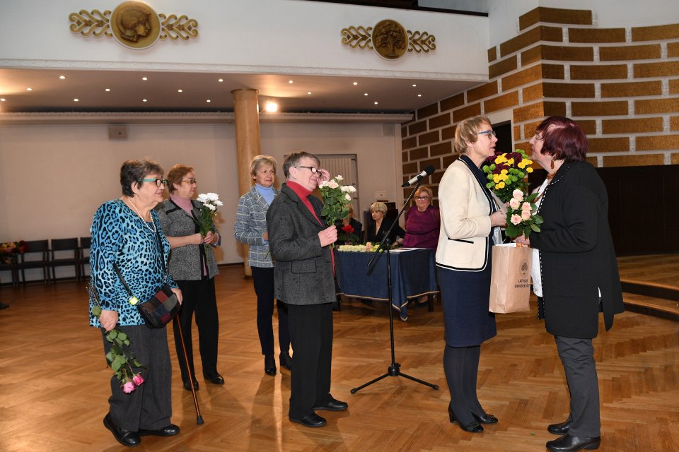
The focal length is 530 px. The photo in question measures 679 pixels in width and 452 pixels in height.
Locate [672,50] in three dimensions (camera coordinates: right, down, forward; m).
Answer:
(5.39, -2.85, 8.63)

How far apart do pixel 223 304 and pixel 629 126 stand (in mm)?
7100

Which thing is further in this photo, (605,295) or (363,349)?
(363,349)

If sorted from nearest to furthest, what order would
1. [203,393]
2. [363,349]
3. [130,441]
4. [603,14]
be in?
[130,441] < [203,393] < [363,349] < [603,14]

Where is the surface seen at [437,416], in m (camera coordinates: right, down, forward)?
(0.60, 1.16, 3.26)

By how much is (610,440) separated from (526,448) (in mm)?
458

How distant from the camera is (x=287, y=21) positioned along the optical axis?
8633 mm

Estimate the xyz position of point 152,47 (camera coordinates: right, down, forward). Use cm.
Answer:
(-276, -264, 788)

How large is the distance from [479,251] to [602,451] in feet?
3.84

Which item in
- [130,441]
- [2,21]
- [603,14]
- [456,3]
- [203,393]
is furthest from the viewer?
[456,3]

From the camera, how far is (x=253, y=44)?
8.45 metres

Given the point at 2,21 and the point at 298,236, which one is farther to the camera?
the point at 2,21

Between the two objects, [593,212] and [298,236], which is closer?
[593,212]

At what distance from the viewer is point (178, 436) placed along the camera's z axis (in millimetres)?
3188

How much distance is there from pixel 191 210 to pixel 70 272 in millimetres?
9265

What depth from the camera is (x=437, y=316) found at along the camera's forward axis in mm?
6121

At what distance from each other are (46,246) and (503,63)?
9.89m

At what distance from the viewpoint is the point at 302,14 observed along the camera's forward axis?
870 centimetres

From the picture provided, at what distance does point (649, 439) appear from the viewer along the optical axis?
9.14 ft

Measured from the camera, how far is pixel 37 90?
9000mm

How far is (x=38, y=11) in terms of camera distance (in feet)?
24.1

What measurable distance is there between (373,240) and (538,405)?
3.97m

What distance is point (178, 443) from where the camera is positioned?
3088mm
